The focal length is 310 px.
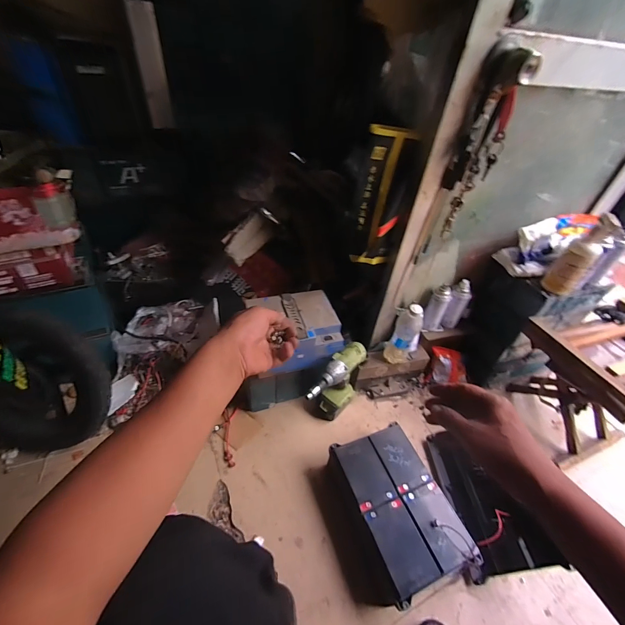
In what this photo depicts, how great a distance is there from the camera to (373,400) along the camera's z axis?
3.296 ft

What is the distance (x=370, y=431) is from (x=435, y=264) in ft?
1.698

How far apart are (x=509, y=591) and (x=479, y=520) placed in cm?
13.9

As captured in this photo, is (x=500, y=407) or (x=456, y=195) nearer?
(x=500, y=407)

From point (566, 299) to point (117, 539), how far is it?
1.108 metres

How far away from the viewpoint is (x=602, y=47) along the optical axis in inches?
23.28

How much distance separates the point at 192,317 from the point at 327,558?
752 mm

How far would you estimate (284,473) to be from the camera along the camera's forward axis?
2.661ft

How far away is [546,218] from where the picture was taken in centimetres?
93.5

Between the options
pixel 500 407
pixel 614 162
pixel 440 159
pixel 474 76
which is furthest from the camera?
pixel 614 162

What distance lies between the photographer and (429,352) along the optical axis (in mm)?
1057

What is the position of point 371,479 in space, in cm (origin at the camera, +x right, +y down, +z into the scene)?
(13.7, 38.9, 73.1)

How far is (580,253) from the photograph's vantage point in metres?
0.785

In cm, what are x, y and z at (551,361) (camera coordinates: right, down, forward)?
(64.7, 13.2, 85.1)

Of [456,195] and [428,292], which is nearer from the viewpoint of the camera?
[456,195]

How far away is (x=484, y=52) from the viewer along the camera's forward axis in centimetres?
54.3

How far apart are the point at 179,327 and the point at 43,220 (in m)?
0.434

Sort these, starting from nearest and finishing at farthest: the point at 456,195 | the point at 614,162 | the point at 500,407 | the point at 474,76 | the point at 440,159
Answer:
the point at 500,407 < the point at 474,76 < the point at 440,159 < the point at 456,195 < the point at 614,162

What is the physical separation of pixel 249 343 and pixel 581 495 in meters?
0.372

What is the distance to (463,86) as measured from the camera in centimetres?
57.1

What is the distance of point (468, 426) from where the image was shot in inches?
14.27

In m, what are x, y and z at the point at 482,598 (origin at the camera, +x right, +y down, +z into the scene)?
(0.367, 0.618, 0.678)

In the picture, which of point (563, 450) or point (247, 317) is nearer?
point (247, 317)
